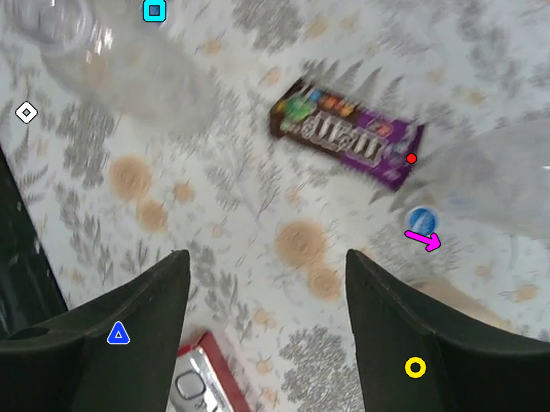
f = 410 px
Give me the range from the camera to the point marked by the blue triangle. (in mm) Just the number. 81
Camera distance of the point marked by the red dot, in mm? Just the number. 344
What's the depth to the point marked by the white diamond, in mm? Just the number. 385
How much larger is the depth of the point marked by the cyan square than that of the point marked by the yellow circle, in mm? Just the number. 277
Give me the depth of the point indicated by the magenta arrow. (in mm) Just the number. 358
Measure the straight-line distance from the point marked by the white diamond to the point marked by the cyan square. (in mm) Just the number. 160
